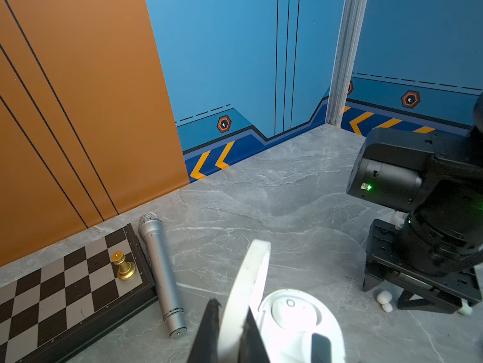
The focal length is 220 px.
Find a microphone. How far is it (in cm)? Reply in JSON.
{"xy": [151, 225], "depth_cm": 42.5}
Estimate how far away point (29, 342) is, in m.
0.290
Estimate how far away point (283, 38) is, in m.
0.583
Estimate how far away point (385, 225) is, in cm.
28.7
